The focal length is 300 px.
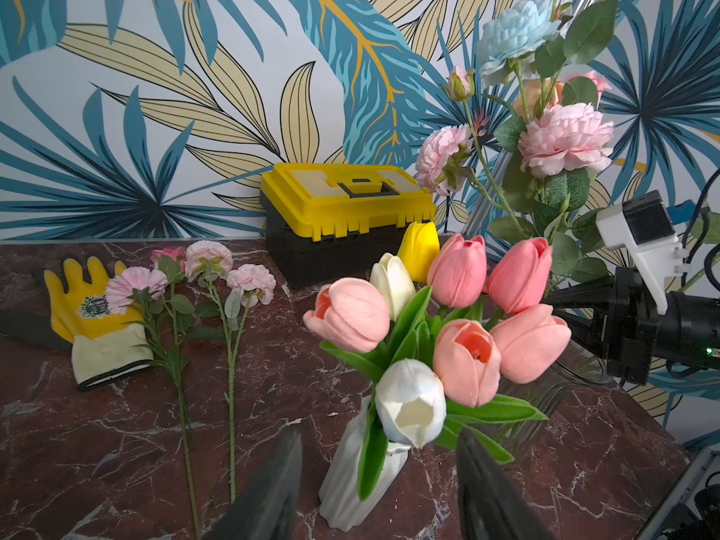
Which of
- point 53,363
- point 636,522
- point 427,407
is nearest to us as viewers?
point 427,407

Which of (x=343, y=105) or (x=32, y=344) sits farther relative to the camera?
(x=343, y=105)

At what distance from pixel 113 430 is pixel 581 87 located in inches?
23.58

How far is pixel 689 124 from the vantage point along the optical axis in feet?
1.844

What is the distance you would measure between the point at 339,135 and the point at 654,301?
1.971 ft

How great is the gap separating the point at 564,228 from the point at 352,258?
0.408 metres

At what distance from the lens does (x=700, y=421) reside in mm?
580

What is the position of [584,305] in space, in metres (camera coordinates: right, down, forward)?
(0.226, 0.033, 0.291)

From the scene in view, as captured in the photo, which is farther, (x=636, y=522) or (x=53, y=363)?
(x=636, y=522)

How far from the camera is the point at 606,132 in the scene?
25.9cm

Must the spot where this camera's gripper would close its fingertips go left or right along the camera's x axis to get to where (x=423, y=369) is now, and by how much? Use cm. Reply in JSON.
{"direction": "right", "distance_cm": 2.4}

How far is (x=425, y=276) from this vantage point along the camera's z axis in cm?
21.7

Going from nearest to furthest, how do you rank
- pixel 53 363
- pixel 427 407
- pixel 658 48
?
1. pixel 427 407
2. pixel 53 363
3. pixel 658 48

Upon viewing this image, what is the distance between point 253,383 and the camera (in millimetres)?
441

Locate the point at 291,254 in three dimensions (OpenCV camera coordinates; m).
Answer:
(-0.122, -0.026, 0.557)

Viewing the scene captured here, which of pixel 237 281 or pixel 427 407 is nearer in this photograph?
pixel 427 407

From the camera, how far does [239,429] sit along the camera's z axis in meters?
0.391

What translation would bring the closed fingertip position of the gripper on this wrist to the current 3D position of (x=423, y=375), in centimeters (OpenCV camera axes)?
(2.3, -0.6, 3.8)

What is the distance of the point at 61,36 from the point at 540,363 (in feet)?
2.167

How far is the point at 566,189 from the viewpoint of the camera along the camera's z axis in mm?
288

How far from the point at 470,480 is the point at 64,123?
672mm

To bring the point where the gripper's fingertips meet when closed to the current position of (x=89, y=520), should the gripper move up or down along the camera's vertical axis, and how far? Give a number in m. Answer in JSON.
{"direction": "down", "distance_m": 0.173}

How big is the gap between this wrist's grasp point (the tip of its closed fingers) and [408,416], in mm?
31

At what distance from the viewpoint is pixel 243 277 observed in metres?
0.526

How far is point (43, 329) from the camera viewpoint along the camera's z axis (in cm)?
40.9

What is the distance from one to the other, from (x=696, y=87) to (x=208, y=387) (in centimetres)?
99.4

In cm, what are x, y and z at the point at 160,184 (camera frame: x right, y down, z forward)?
(-36.8, -14.9, 58.1)
